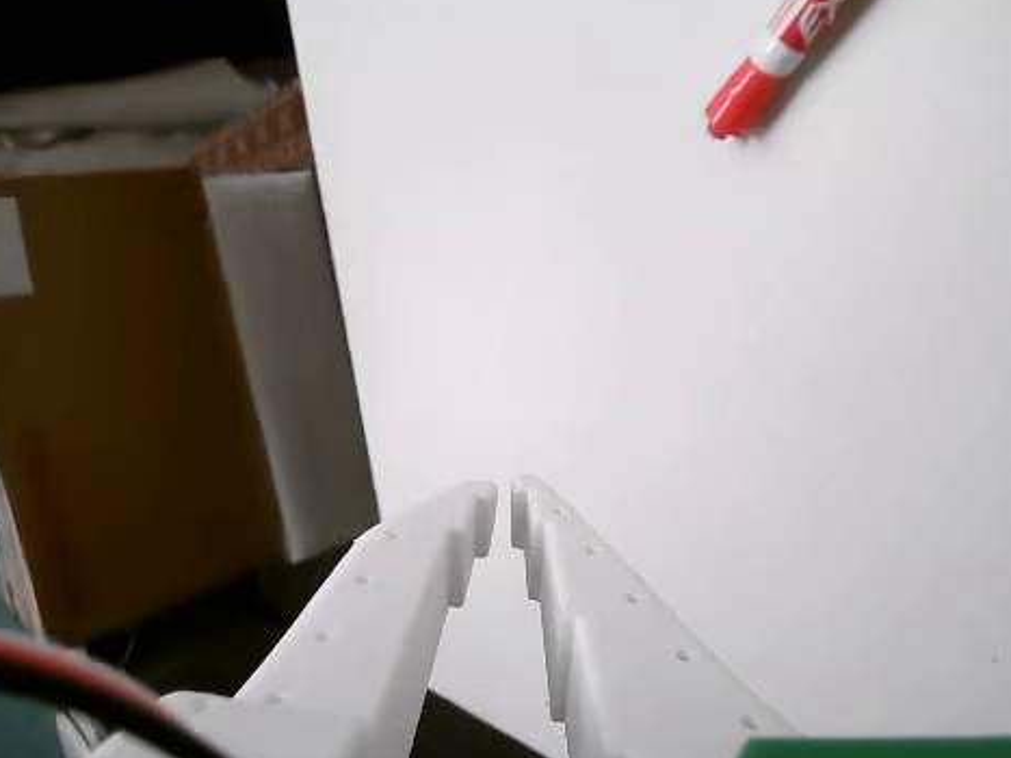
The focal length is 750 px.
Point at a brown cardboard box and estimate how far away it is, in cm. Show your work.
Position in the image: (85, 278)
Opposite edges: (48, 178), (179, 600)
Size in the image = √((179 − 48)² + (600 − 178)²) = 442 px
Actual size ≈ 44.8 cm
Distance = focal length × actual size / size in the image = 750 × 44.8 / 442 = 76.0 cm
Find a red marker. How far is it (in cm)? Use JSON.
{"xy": [771, 66], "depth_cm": 24.5}
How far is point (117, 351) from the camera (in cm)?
76.5
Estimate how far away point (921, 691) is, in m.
0.283
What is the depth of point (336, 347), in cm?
86.6
